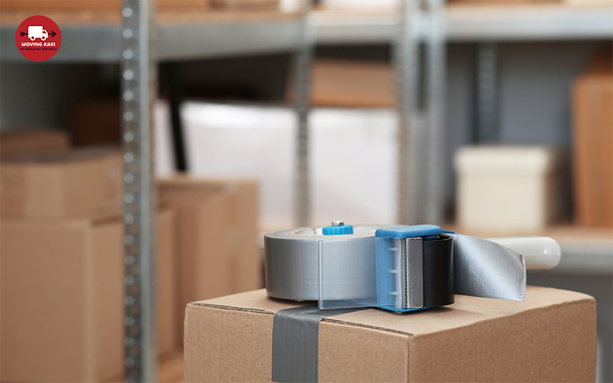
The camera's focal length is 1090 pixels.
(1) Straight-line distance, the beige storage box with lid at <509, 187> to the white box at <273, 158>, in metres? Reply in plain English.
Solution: About 0.48 m, straight-line.
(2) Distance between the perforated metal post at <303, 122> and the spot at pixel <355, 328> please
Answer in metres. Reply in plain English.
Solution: The distance is about 1.15 m.
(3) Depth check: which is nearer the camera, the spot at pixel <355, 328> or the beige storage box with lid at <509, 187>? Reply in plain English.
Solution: That's the spot at pixel <355, 328>.
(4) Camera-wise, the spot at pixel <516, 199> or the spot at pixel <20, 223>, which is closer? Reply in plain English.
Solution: The spot at pixel <20, 223> is nearer the lens.
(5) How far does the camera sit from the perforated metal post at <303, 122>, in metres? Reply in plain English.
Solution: Approximately 2.16 m.
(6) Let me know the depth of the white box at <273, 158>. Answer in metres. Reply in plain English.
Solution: 2.22 m or so.
